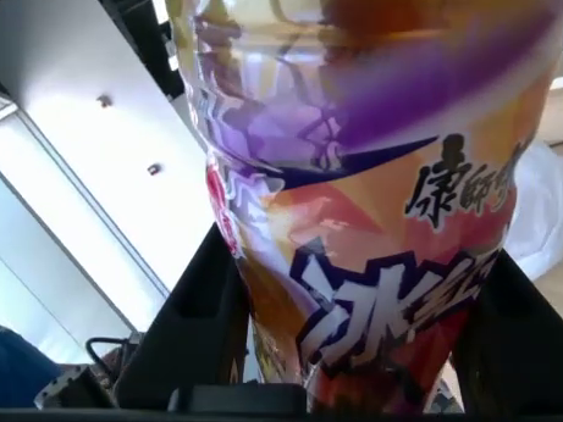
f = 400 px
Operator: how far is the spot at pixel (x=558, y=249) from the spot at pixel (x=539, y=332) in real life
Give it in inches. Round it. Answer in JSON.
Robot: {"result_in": 19}
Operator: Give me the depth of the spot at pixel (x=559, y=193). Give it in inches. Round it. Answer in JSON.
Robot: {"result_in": 18}
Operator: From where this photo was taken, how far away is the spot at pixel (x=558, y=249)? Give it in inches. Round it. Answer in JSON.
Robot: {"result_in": 18}
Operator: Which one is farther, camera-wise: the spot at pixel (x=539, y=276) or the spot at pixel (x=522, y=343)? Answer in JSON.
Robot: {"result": "spot at pixel (x=539, y=276)"}
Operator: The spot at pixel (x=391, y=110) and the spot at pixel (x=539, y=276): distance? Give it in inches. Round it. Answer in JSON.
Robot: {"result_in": 22}
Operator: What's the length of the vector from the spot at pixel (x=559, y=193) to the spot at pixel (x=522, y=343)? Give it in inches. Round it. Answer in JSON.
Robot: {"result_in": 20}
